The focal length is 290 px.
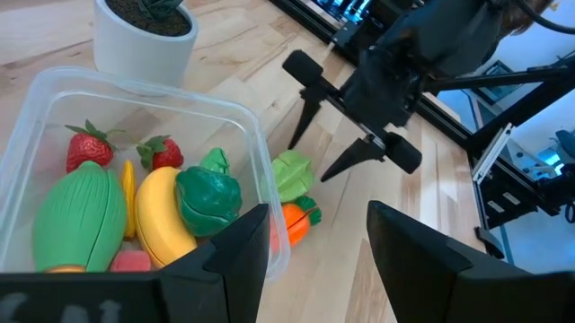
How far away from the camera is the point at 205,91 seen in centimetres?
37.1

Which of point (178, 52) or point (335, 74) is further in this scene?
point (335, 74)

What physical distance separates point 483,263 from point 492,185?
0.811 metres

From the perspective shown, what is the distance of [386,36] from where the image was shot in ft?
1.013

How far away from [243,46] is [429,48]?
328mm

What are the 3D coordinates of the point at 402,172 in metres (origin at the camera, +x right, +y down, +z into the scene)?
(0.191, 0.014, 0.492)

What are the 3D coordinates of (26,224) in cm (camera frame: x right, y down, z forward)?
(-15.2, 3.5, 16.6)

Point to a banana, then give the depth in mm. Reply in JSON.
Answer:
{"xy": [163, 215], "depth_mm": 214}

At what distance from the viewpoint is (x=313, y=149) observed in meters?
0.410

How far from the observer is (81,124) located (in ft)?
0.745

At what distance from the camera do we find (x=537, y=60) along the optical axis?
3.692 metres

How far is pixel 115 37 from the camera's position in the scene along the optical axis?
0.267m

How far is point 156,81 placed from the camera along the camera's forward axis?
31.1 cm

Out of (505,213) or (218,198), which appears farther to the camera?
(505,213)

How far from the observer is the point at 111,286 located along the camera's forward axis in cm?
3.5

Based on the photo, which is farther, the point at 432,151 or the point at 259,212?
the point at 432,151

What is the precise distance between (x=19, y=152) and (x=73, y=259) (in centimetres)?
6.8

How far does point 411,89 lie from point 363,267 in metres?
0.198
